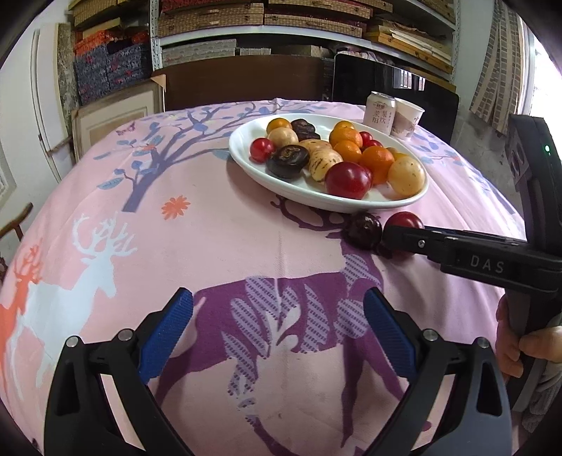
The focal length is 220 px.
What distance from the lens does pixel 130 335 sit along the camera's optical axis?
0.064m

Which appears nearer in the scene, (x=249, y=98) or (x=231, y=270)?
(x=231, y=270)

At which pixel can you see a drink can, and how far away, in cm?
[379, 112], 35.0 cm

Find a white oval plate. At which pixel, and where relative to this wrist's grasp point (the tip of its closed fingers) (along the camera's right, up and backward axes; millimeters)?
(246, 165), offset (-28, 95, -59)

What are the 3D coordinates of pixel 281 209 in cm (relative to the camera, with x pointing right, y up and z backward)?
(0.4, 2.1, -20.5)

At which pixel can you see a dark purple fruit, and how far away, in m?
(362, 232), 0.162 m

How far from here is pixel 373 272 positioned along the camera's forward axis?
15.9cm

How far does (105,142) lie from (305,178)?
46.7 centimetres

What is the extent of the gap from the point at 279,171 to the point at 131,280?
173mm

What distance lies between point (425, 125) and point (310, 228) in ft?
4.639

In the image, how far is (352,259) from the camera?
6.59 inches

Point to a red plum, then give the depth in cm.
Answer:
(404, 218), 15.5 cm

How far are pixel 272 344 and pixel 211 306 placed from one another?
0.049 meters

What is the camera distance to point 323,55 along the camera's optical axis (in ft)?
2.950

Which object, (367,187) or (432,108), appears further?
(432,108)

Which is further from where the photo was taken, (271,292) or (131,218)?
(131,218)

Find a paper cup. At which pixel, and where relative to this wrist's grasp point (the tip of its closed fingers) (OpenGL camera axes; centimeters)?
[407, 118], offset (27.3, 27.2, -21.6)

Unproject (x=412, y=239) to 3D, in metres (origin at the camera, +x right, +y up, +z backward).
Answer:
(0.096, -0.006, -0.133)

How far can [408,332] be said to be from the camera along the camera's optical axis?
0.226ft

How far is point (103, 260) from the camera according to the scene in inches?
5.93

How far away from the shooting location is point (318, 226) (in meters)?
0.192

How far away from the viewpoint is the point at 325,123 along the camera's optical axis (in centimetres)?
33.5
